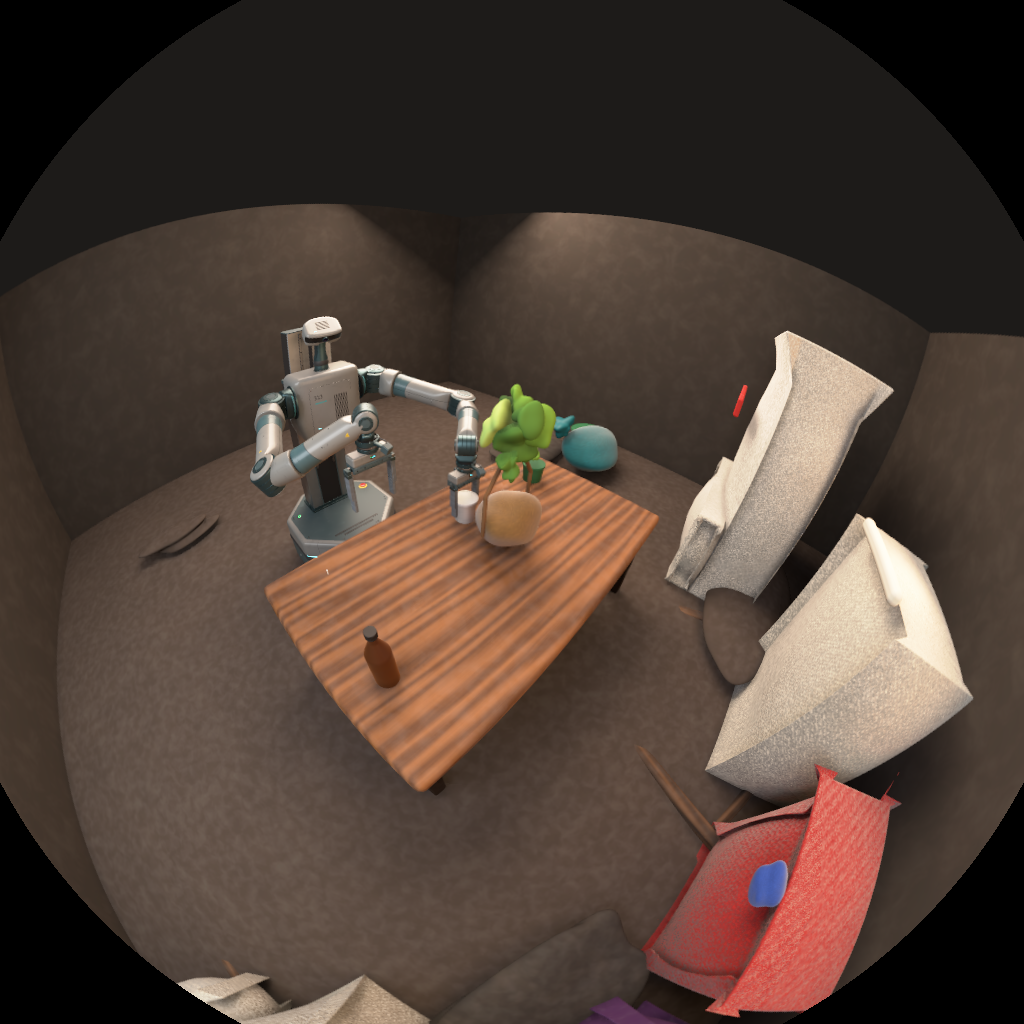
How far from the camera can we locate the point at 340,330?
1083 mm

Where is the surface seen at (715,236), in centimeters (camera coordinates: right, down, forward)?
(157.5, -213.2, 177.3)

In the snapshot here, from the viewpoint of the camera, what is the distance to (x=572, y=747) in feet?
3.575

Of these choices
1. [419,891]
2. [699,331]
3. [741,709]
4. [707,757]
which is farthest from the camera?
[699,331]

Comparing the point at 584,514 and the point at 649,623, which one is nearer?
the point at 584,514

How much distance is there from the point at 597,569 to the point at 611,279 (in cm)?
266.0

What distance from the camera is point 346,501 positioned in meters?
1.689

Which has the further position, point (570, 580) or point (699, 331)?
point (699, 331)

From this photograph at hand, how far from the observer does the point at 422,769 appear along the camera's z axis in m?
0.602

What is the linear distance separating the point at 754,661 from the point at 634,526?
91.5cm

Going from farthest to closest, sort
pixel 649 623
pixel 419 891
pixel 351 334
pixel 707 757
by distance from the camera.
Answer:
1. pixel 351 334
2. pixel 649 623
3. pixel 707 757
4. pixel 419 891

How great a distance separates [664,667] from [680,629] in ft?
0.877

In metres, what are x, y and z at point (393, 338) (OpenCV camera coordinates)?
(-1.289, -1.887, 3.327)

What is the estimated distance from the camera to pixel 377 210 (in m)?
2.295

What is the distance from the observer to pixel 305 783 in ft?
2.669

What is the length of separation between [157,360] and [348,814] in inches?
125.79

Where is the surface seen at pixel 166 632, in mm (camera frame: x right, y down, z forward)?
(-1764, 615, 1076)

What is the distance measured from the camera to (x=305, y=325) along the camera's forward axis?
3.297 ft

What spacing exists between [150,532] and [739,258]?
4.807 meters

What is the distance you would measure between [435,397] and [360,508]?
71.3 centimetres

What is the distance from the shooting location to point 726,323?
2091 millimetres

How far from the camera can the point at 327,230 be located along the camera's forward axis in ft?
6.835
